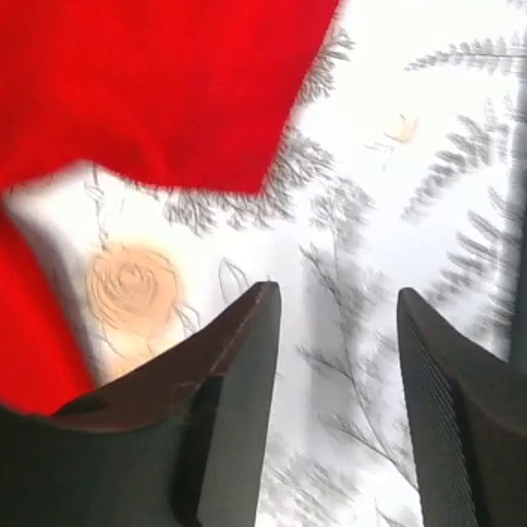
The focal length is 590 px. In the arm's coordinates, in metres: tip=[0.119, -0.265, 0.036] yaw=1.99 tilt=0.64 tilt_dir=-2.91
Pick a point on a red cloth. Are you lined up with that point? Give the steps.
Red cloth: pixel (126, 15)
Going straight down, the gripper lands at: (320, 262)
Gap right in the image: about -0.050 m
Gap up in the image: about 0.069 m
Image right, in the arm's axes = (cos(yaw), sin(yaw)) = (cos(1.99), sin(1.99)) = (-0.407, 0.913)
Image up, in the arm's axes = (-sin(yaw), cos(yaw)) = (-0.913, -0.407)
Move = gap right * image right + gap up * image up = -0.050 * (-0.407, 0.913) + 0.069 * (-0.913, -0.407) = (-0.043, -0.074) m
Target = tip + move = (0.119, -0.265) + (-0.043, -0.074) = (0.076, -0.339) m
Length of the move = sqrt((-0.043)^2 + (-0.074)^2) = 0.086 m
Lined up (within 0.02 m)? 0.086 >= 0.02, so no
